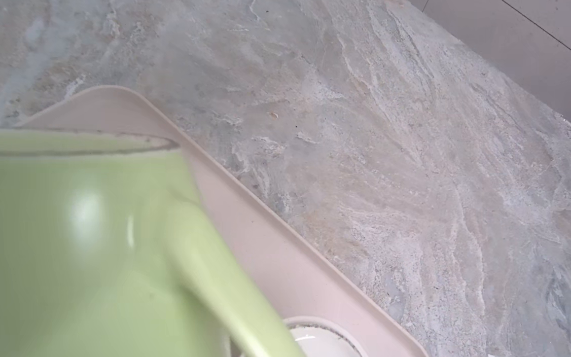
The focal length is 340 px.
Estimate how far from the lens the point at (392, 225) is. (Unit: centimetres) Approx. 32.1 centimetres.
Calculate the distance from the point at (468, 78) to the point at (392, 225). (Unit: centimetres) Approx. 27.9 centimetres.
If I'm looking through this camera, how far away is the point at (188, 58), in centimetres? Approx. 39.4 centimetres.
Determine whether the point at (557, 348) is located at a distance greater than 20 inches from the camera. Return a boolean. False
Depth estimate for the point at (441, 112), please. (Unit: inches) Approx. 16.6 inches.
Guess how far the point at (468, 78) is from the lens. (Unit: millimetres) Approx. 470 millimetres.
